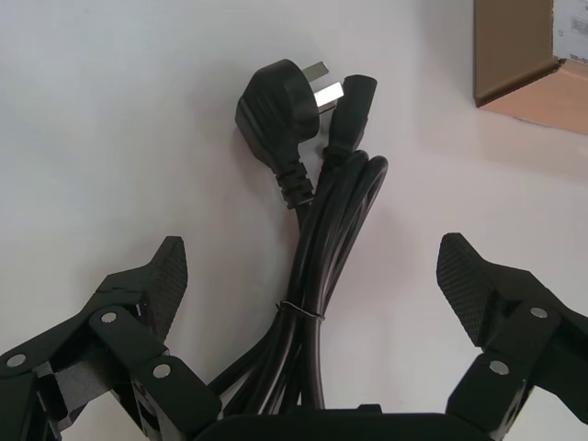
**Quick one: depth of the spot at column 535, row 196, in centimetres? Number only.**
24

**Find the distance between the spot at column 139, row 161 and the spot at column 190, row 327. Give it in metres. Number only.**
0.07

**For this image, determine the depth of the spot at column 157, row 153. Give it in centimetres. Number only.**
16

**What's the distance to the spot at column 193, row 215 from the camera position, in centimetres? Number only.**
17

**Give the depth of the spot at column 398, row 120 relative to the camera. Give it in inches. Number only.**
8

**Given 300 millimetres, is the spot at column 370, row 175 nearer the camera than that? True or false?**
true

